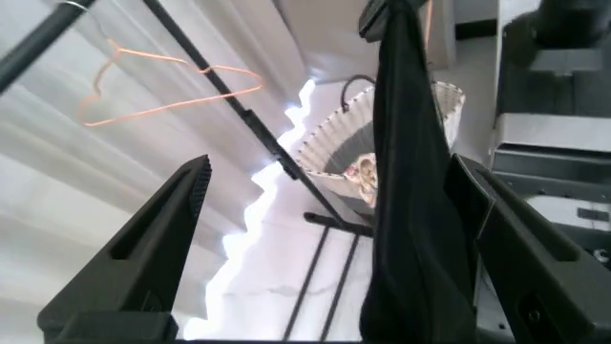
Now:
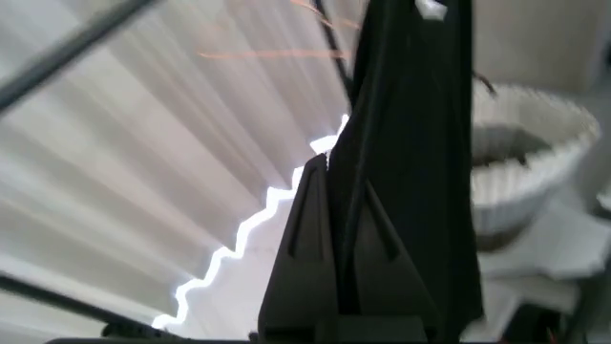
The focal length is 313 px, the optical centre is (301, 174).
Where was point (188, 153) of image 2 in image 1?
[109, 225]
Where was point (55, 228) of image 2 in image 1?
out of view
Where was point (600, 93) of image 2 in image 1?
[463, 64]
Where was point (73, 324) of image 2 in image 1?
out of view
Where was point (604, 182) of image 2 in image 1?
[488, 135]
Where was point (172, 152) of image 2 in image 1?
[89, 230]
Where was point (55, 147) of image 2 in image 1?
out of view
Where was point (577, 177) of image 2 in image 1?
[468, 137]
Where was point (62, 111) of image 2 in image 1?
out of view
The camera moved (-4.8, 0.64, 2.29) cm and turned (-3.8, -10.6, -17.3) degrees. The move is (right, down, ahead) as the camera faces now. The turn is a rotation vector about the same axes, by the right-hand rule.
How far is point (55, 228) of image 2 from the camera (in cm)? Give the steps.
Match in image 1: out of view, so can't triangulate
Depth by eye ≈ 93.5 cm
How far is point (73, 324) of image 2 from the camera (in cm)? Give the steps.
Match in image 1: out of view, so can't triangulate
Depth by eye ≈ 108.0 cm
